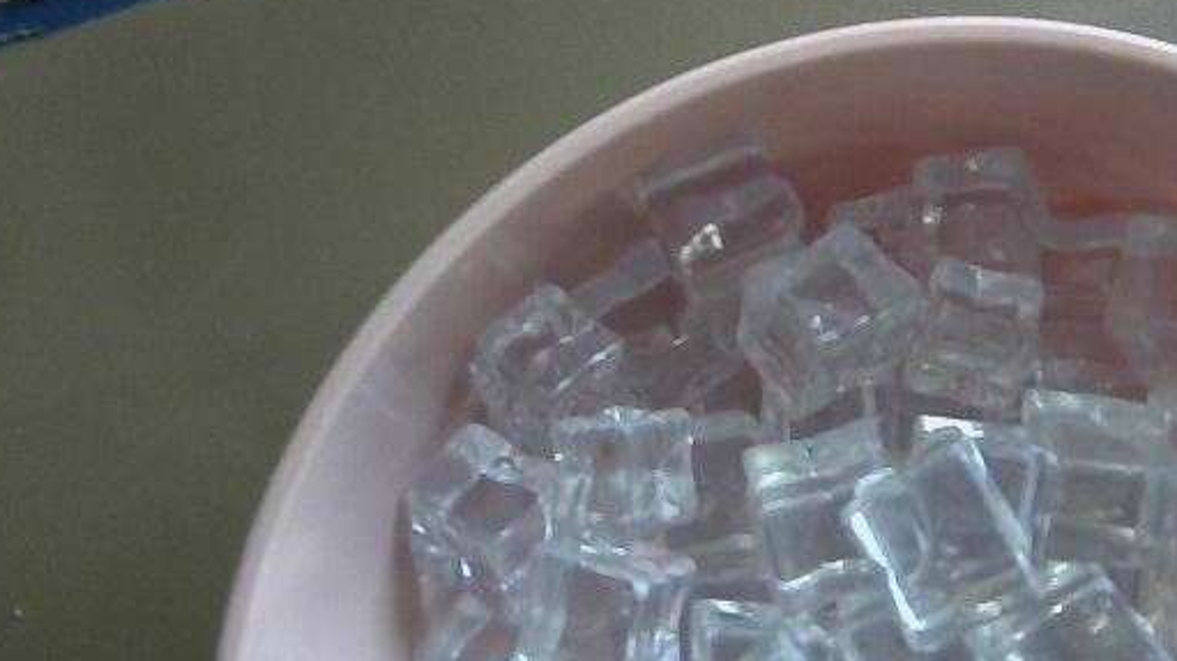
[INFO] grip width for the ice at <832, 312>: 0.031 m.
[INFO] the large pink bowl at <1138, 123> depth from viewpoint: 0.163 m.
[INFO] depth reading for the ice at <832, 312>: 0.184 m.
